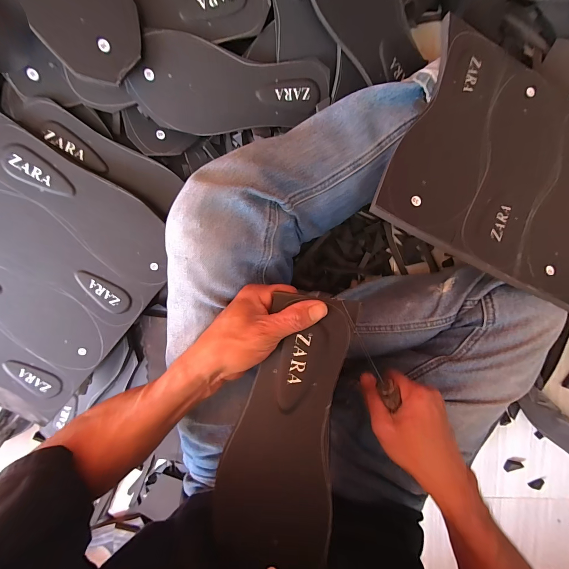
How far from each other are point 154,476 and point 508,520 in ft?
2.118

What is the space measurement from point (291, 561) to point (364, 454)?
0.148 m

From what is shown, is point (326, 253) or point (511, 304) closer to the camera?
point (511, 304)

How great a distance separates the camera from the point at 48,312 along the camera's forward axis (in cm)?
39.9

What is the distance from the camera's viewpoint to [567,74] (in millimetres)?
344

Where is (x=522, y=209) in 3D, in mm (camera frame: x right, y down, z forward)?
(262, -82, 310)

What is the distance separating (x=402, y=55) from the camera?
14.08 inches

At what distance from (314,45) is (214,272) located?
31.8 cm

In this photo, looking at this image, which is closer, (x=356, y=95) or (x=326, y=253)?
(x=356, y=95)

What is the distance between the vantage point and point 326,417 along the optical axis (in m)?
0.239

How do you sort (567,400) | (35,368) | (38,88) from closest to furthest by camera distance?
(38,88) < (35,368) < (567,400)

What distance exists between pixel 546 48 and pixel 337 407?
545mm

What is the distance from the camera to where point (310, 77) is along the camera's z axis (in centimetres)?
36.2

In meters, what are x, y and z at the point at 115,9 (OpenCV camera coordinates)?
(-0.176, -0.287, 0.294)

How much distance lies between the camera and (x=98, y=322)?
1.348 ft

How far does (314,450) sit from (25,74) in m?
0.510

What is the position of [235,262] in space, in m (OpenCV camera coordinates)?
(-0.043, -0.020, 0.251)

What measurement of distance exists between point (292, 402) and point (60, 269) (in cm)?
36.2

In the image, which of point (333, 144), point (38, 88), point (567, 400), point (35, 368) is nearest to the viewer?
point (333, 144)

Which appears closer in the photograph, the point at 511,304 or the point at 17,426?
the point at 511,304

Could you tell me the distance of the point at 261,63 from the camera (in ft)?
1.150

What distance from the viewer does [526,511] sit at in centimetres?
49.5

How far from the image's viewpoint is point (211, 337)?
233 mm
